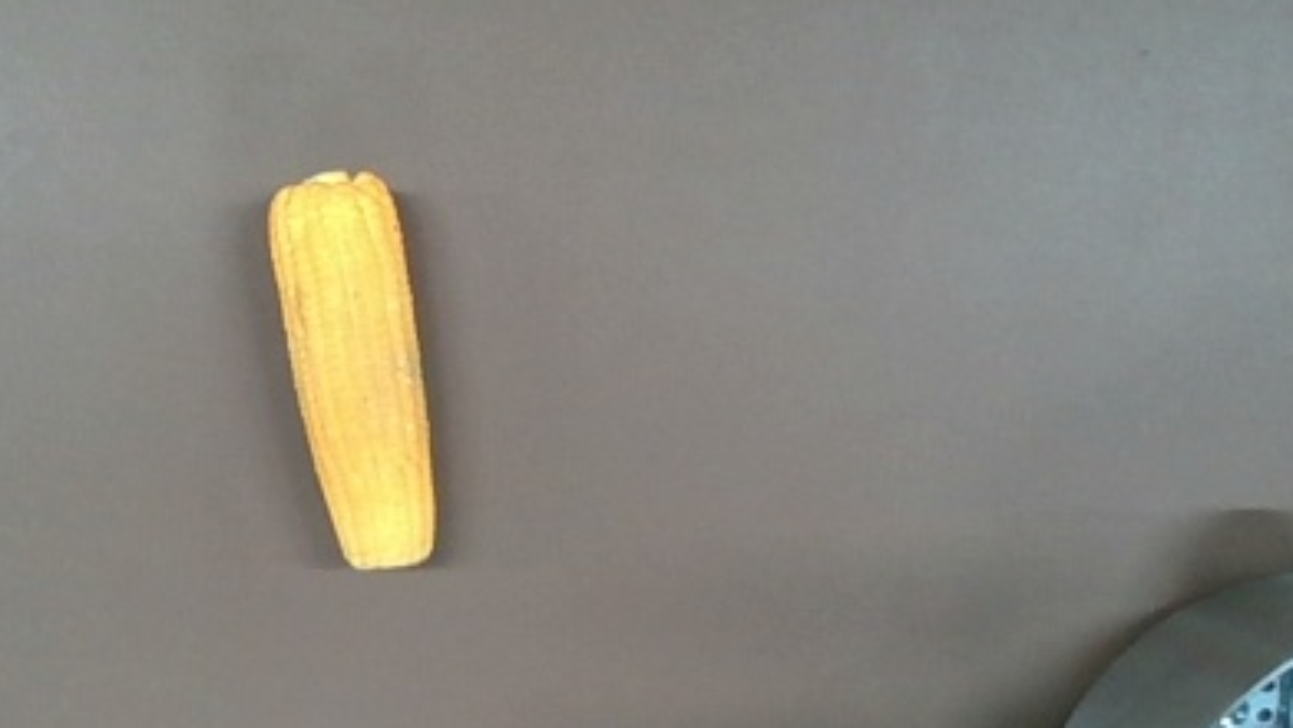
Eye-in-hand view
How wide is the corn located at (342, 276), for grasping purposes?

47 mm.

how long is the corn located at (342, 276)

153 mm.

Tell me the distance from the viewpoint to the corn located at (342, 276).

476 mm.

